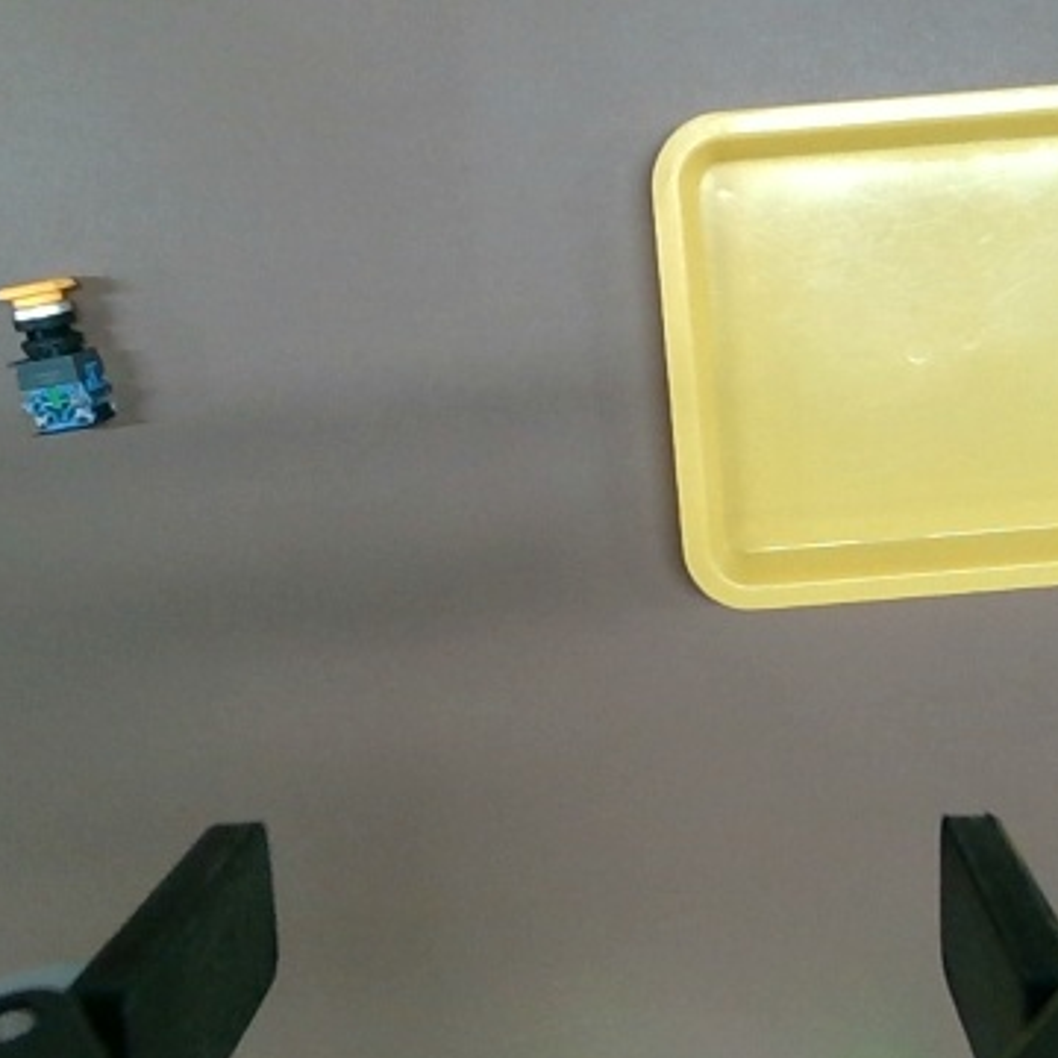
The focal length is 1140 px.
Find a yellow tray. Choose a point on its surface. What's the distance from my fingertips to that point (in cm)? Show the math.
Where the fingertips would meet: at (608, 839), depth ≈ 16.4 cm
Yellow tray: at (985, 333), depth ≈ 61.6 cm
Forward = object depth - fingertip depth = 61.6 - 16.4 = 45.2 cm
Right of the fingertips ≈ 17.5 cm
Down from the fingertips ≈ -10.9 cm
Total distance = √(forward² + right² + down²) = √(45.2² + 17.5² + (-10.9)²) = 49.7 cm
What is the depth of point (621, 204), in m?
0.604
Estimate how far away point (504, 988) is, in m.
0.694
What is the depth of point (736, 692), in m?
0.657
